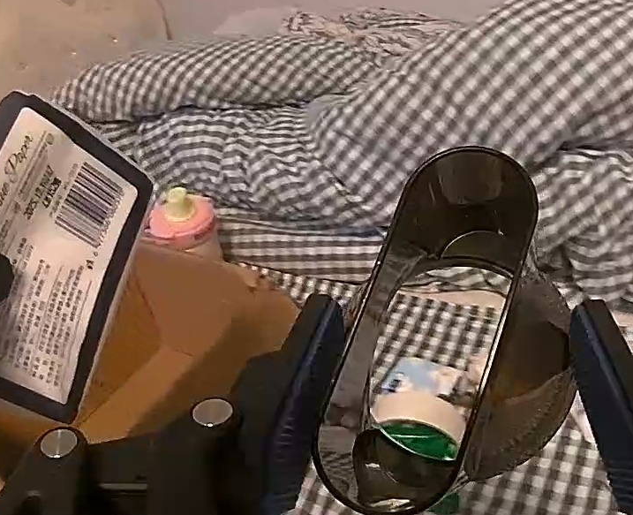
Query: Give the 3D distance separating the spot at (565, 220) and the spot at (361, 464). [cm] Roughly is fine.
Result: ~46cm
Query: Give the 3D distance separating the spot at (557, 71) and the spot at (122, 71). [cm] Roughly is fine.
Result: ~62cm
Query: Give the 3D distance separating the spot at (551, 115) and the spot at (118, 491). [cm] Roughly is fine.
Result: ~51cm
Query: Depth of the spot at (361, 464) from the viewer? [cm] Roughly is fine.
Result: Maybe 11cm.
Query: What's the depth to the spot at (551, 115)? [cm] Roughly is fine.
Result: The spot at (551, 115) sits about 48cm away.
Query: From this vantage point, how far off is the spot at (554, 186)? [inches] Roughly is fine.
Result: Somewhere near 20in.
